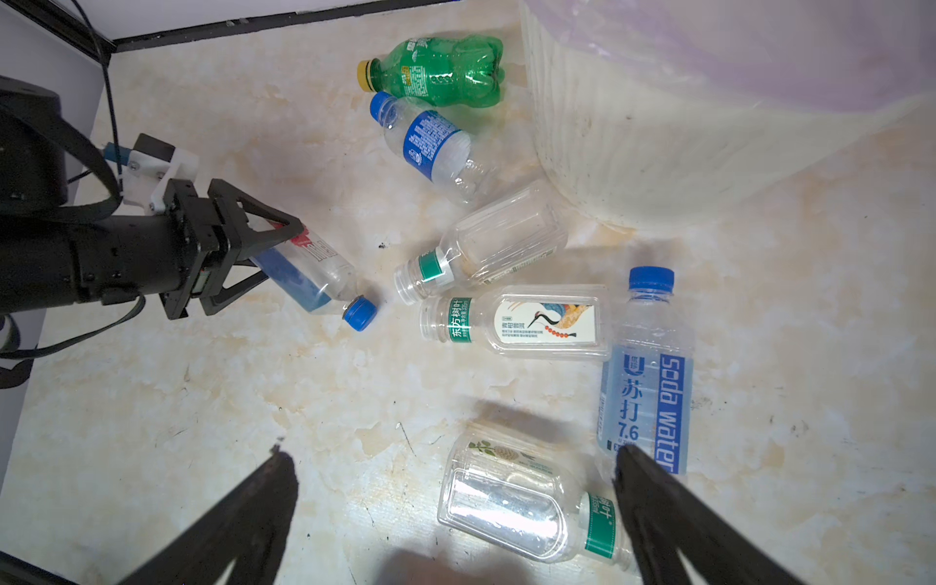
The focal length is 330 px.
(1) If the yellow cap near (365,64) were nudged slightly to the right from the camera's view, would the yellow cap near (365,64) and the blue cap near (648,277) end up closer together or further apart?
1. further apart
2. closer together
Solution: 2. closer together
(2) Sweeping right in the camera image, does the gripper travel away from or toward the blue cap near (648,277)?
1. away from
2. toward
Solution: 2. toward
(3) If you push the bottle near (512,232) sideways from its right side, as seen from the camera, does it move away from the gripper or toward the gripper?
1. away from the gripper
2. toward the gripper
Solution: 2. toward the gripper
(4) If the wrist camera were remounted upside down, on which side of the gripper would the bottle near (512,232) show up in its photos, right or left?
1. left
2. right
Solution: 1. left
